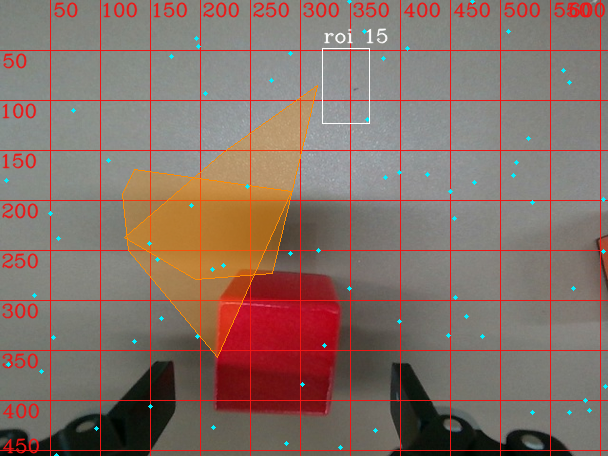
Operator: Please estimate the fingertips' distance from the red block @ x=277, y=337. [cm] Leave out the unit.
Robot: 4.0
